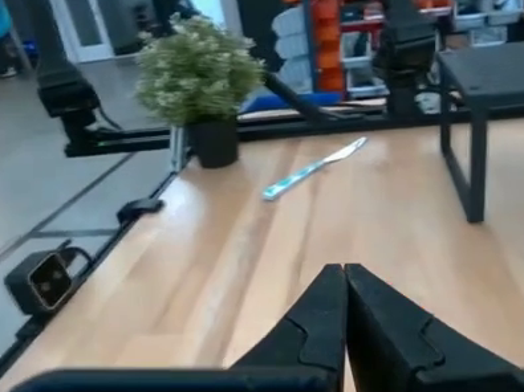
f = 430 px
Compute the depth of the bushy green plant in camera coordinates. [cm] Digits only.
57.2
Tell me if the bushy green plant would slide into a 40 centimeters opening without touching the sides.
yes
